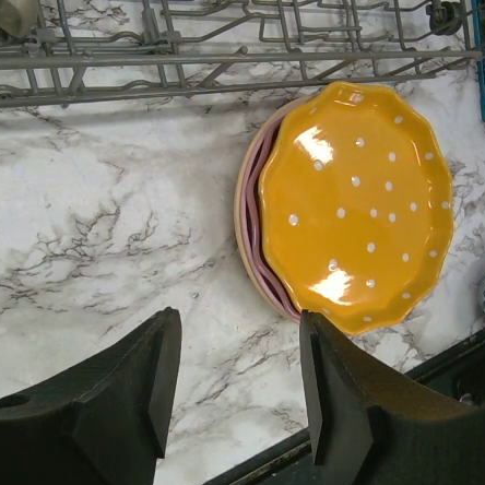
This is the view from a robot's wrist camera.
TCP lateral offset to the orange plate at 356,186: Right 86 millimeters.
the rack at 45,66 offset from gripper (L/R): Left 104 millimeters.
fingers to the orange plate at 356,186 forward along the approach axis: 192 millimeters.
